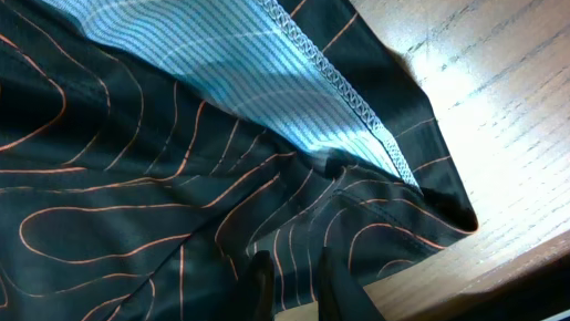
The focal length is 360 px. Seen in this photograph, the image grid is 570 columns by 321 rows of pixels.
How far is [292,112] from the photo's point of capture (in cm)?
12.1

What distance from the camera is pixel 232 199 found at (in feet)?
0.485

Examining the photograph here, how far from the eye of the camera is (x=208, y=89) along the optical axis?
0.382 ft

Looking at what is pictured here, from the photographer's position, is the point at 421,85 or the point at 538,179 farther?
the point at 538,179

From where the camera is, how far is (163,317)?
0.643 feet

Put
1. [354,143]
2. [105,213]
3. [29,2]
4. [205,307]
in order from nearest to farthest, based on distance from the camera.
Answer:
[29,2] → [354,143] → [105,213] → [205,307]

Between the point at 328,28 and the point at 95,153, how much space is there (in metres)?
0.091

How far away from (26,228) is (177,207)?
0.220 ft

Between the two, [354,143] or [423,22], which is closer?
[423,22]

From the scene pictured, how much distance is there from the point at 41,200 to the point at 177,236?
0.055m

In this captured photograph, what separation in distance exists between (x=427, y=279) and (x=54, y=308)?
0.195m

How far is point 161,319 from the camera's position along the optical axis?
19.7cm

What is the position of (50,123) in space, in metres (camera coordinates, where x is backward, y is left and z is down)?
(-0.122, 0.079, -0.013)

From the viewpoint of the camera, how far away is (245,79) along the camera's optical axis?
0.371 feet

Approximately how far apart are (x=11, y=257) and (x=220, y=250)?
9.6 centimetres

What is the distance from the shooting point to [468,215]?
0.494ft

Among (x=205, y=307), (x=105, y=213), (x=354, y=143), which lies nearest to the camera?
(x=354, y=143)

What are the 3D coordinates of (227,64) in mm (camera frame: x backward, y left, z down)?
(-110, 18, -30)

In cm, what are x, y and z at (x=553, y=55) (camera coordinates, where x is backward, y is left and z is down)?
(-10.7, -8.4, -3.3)

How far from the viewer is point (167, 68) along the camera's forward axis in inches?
4.40

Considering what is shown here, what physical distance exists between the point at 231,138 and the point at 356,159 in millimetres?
47

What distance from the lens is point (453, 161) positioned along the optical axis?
13.5 cm
